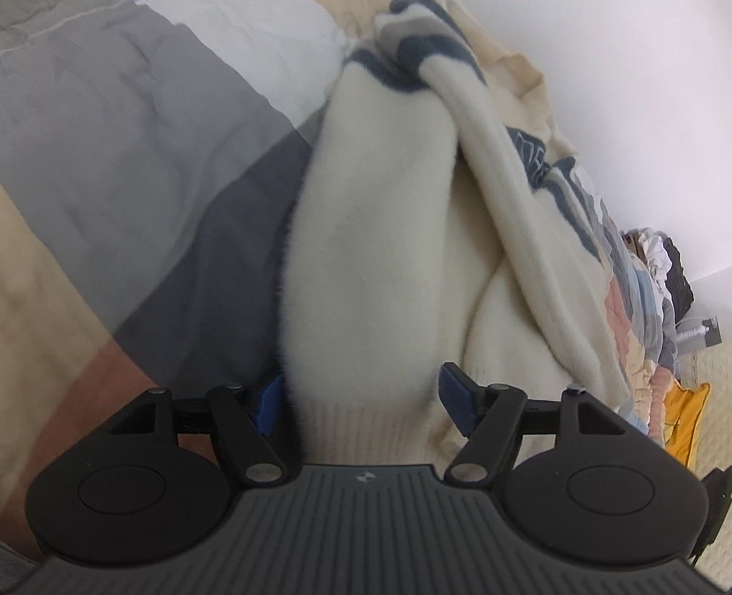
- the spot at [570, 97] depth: 93.1 cm
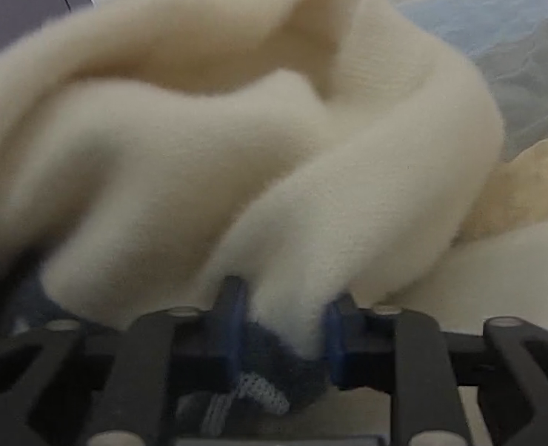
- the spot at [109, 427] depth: 6.4 cm
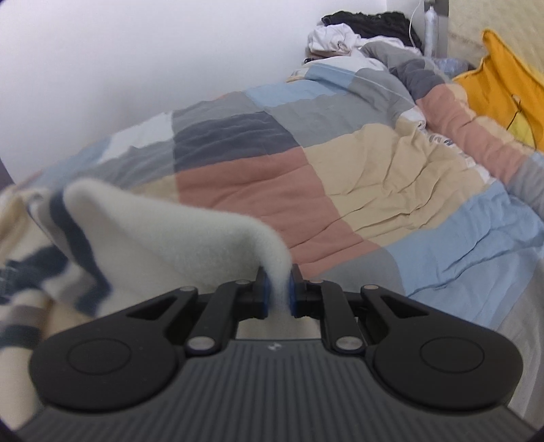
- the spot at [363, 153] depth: 32.6 cm
